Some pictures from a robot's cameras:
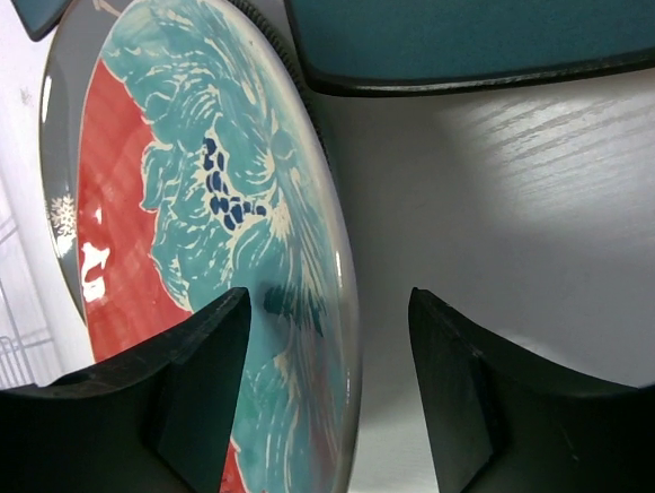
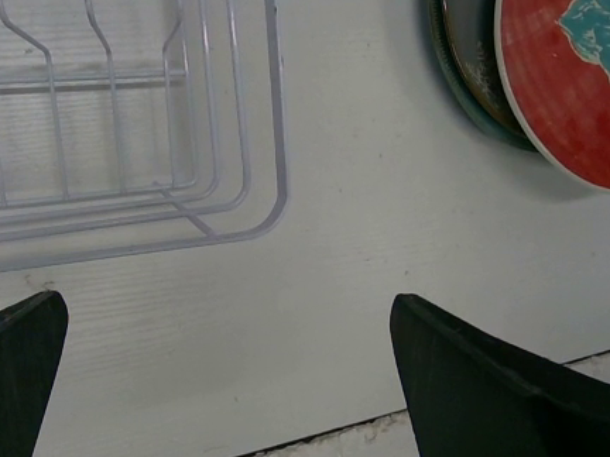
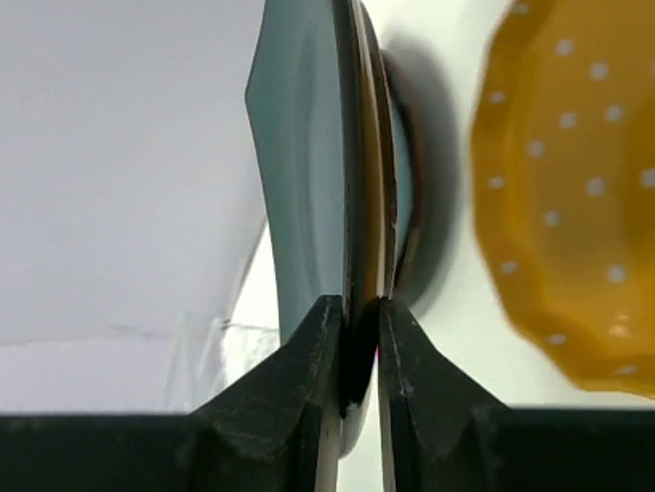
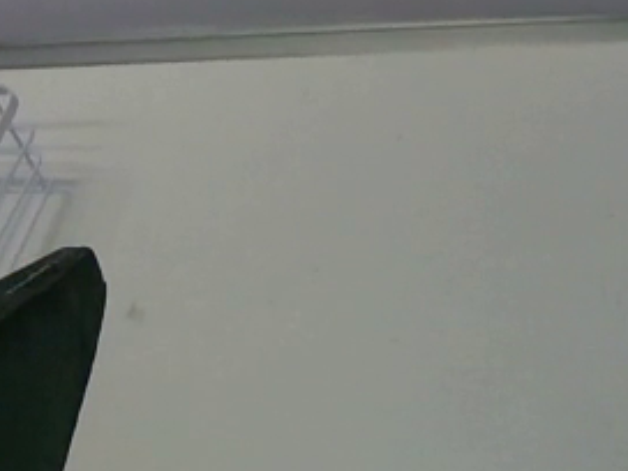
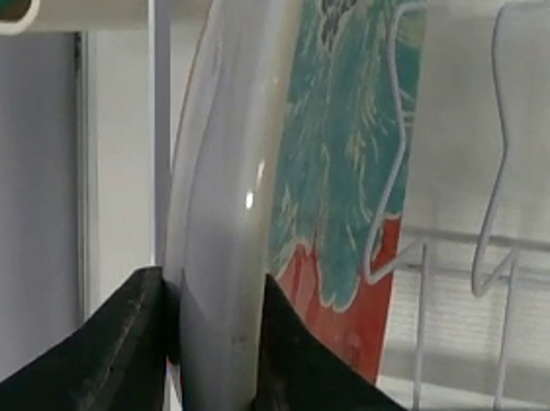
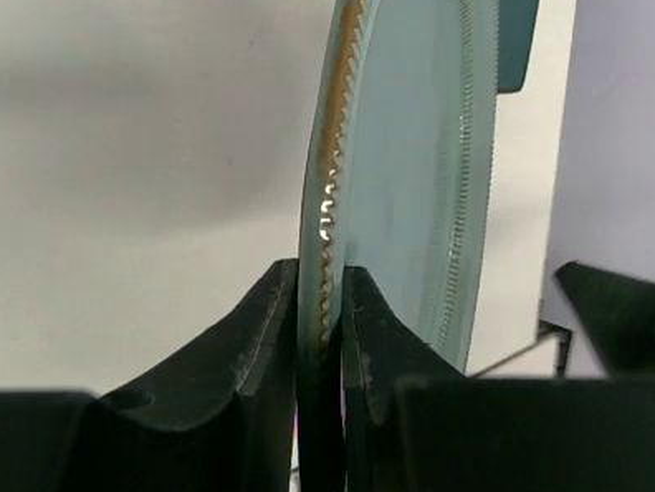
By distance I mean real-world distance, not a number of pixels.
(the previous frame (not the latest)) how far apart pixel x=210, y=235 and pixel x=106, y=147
The 3D distance between pixel x=210, y=235 and pixel x=106, y=147 comes to 25.0 cm.
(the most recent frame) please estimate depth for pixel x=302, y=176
Seen from the camera, pixel x=302, y=176 lies at a depth of 40.4 cm.
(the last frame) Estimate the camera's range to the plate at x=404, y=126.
The camera sees the plate at x=404, y=126 at a depth of 21.0 cm.
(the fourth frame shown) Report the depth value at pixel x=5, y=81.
The distance from the camera to pixel x=5, y=81 is 89.4 cm.
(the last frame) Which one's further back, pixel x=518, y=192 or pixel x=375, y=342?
Given pixel x=518, y=192 and pixel x=375, y=342, the farther one from the lens is pixel x=518, y=192.
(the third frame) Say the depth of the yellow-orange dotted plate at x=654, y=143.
The yellow-orange dotted plate at x=654, y=143 is at a depth of 23.4 cm.
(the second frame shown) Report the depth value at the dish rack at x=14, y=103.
The depth of the dish rack at x=14, y=103 is 28.1 cm.
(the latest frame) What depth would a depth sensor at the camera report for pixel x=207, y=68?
From where the picture was taken, pixel x=207, y=68 is about 34.1 cm away.
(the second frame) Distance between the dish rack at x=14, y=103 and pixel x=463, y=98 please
Straight-line distance, the dish rack at x=14, y=103 to pixel x=463, y=98: 28.2 cm.
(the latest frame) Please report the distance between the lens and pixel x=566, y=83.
The photo places pixel x=566, y=83 at a depth of 61.8 cm.
